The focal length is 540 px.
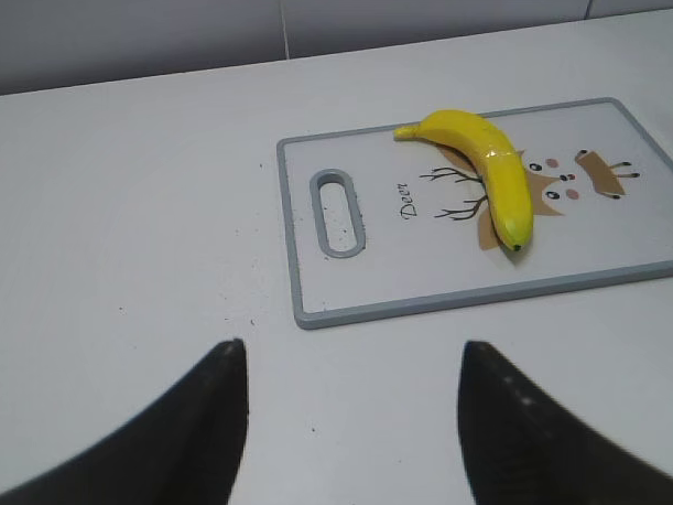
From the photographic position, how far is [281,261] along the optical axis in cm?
45.8

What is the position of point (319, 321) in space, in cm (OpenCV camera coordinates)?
(-1.3, 5.3, 41.4)

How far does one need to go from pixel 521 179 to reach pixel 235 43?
0.40 metres

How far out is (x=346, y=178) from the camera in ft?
1.70

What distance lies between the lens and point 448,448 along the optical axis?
1.154 ft

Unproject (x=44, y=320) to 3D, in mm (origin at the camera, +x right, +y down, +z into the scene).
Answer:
(-228, 53, 431)

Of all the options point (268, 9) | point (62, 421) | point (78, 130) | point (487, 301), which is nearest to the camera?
point (62, 421)

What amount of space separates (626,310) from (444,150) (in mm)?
222

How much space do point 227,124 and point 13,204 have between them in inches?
8.65

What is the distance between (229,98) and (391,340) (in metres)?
0.36

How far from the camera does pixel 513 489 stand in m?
0.09

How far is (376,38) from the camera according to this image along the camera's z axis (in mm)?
687

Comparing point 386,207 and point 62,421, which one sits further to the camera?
point 386,207

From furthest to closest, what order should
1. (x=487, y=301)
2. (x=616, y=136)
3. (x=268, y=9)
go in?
(x=268, y=9) → (x=616, y=136) → (x=487, y=301)

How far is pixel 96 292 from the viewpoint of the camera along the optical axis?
1.463 ft

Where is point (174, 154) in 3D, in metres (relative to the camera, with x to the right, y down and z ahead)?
(-0.166, -0.100, 0.556)

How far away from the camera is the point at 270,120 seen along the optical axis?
0.59 m

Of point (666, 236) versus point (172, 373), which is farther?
point (666, 236)

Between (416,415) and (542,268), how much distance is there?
162mm

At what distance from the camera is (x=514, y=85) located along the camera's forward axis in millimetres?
610

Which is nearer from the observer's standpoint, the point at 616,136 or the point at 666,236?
the point at 666,236

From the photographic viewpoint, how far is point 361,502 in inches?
13.15

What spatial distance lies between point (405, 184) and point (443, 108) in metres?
0.13
